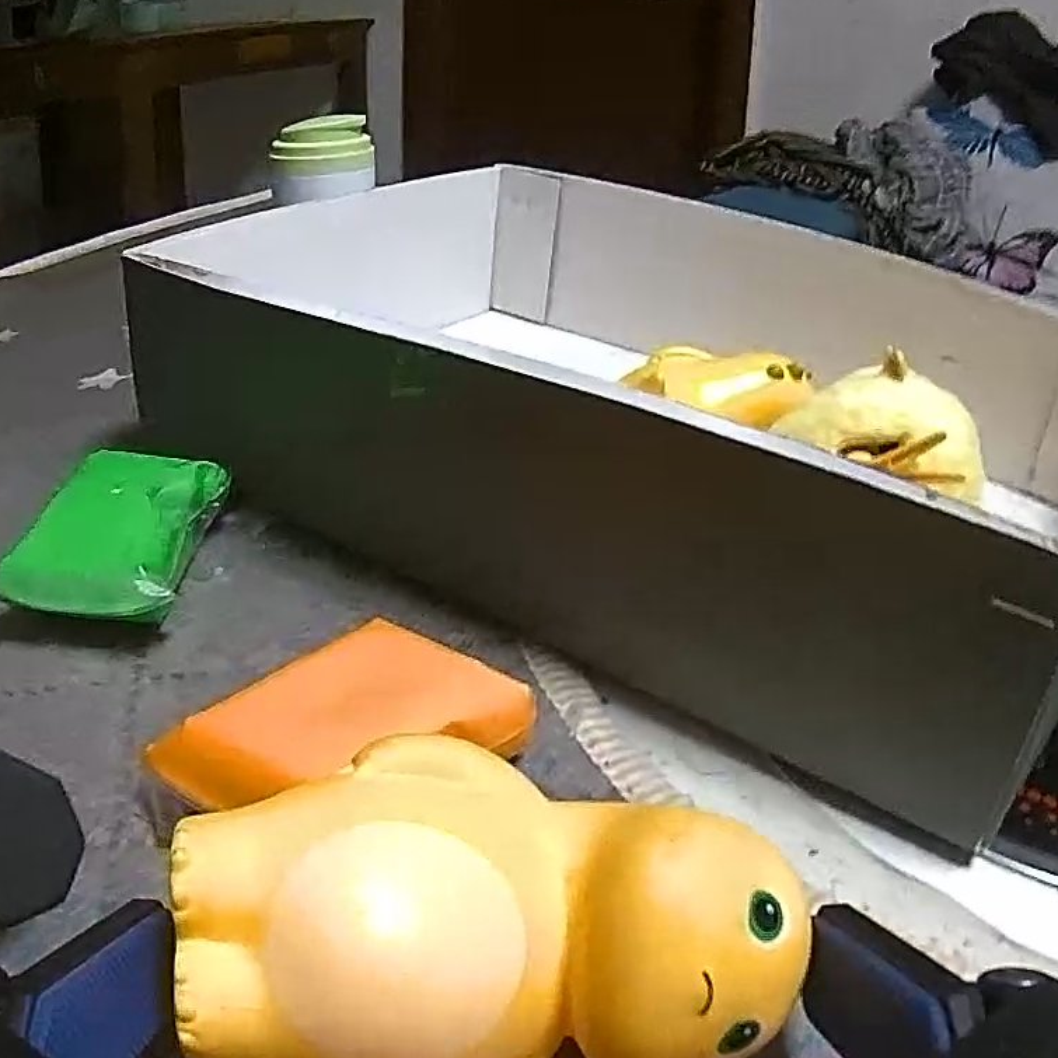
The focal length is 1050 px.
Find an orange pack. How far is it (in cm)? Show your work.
Pixel: (297, 726)
Edge pixels: (153, 742), (505, 675)
Apparent size = √((505 - 153)² + (742 - 675)²) = 358 px
Physical size ≈ 7.0 cm
Distance = focal length · physical size / apparent size = 1050 · 7.0 / 358 = 20.5 cm
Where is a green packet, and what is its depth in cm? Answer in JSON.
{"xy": [119, 530], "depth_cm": 25.1}
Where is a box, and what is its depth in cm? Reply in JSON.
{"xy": [400, 365], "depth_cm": 23.2}
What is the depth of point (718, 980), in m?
0.119
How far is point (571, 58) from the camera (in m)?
2.167
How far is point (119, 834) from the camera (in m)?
0.198
